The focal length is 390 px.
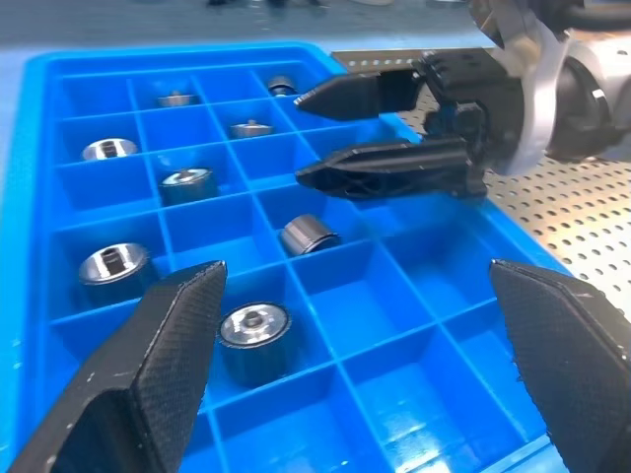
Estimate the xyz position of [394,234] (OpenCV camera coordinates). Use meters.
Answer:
(0.045, -0.003, 0.217)

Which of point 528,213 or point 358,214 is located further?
point 528,213

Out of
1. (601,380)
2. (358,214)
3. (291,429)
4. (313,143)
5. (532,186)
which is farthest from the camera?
(532,186)

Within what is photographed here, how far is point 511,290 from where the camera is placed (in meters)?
0.093

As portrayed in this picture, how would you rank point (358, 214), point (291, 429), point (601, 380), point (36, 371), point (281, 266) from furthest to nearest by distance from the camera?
1. point (358, 214)
2. point (281, 266)
3. point (291, 429)
4. point (36, 371)
5. point (601, 380)

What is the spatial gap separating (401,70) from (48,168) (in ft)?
0.686

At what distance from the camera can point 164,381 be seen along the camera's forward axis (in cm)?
6.7

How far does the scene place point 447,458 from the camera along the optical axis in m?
0.166

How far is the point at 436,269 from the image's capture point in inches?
9.52

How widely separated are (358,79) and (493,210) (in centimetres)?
10.7

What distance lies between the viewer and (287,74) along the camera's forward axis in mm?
363

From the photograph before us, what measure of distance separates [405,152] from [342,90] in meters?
0.075

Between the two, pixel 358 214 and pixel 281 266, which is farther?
pixel 358 214

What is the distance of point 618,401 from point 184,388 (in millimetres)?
75

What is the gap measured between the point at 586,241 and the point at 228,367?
11.07 inches

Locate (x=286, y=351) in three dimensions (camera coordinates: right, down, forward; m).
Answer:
(-0.013, 0.051, 0.179)

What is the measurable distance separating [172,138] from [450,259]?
0.726ft

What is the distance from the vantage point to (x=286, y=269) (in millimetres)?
195

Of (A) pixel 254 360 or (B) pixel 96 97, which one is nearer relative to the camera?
(A) pixel 254 360

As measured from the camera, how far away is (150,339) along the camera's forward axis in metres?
0.066

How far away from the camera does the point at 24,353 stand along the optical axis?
0.130 metres

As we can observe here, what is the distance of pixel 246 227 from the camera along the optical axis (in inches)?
9.56

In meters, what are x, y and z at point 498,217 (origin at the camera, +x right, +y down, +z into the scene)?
(0.101, -0.013, 0.212)
